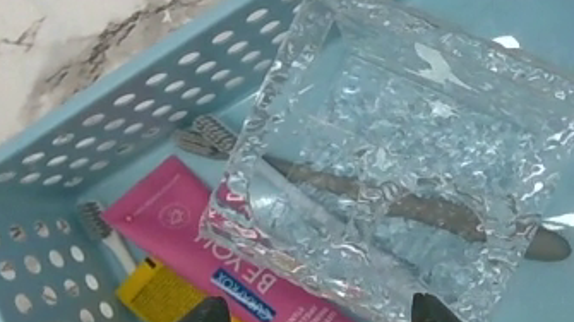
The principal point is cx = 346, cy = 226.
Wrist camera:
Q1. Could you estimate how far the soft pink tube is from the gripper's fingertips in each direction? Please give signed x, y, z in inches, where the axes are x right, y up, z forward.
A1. (-3.1, 1.0, 6.1)

